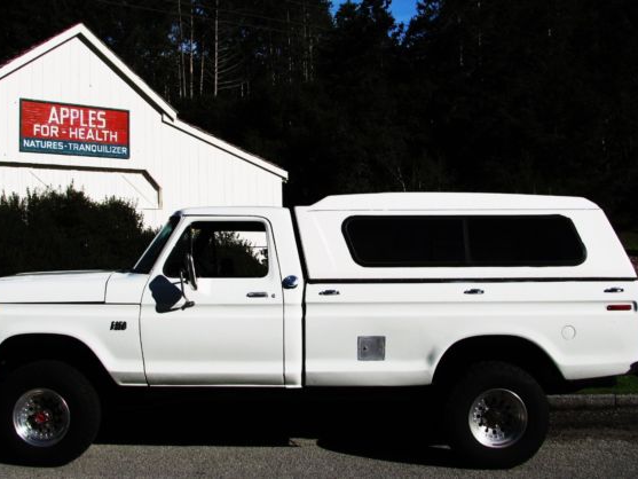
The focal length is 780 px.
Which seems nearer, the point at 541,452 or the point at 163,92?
the point at 541,452

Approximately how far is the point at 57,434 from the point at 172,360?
1.09m

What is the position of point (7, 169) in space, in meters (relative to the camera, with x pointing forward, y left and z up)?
(15.83, 6.35, 1.44)

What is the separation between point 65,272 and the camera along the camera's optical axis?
278 inches

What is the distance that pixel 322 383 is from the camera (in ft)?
20.2

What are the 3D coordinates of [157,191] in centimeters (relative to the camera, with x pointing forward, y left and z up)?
(1815, 376, 111)

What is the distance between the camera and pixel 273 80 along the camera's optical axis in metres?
54.6

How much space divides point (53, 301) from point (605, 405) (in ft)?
18.1

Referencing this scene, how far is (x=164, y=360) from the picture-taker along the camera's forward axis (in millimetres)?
6129

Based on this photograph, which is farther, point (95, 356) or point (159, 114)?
point (159, 114)

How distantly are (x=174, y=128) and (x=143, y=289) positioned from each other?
12.8 meters

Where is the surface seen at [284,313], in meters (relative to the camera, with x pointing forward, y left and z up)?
(6.13, 0.27, -0.58)

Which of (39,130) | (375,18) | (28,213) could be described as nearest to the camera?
(28,213)

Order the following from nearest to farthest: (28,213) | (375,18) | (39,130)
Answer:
(28,213), (39,130), (375,18)

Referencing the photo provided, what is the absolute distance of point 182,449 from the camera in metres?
6.77

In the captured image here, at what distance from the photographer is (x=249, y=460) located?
21.2 feet

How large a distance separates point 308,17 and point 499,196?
58058 mm

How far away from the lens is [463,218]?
21.1 ft

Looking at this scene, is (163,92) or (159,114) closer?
(159,114)

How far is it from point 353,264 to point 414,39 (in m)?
50.3

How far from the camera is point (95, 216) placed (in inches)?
562

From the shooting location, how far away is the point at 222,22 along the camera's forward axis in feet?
178

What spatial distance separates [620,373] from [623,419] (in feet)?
6.64
